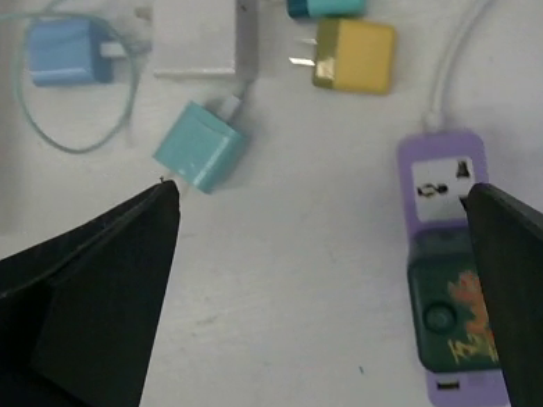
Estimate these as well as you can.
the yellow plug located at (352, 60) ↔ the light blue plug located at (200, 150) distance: 0.104 metres
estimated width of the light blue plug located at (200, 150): 0.042 metres
